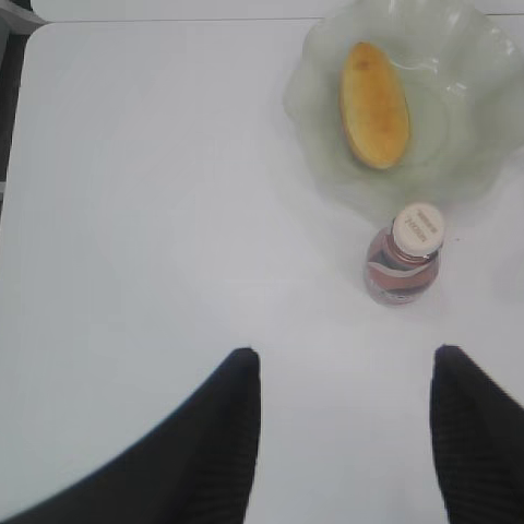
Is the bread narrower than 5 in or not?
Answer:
Yes.
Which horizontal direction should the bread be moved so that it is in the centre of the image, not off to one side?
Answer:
Left.
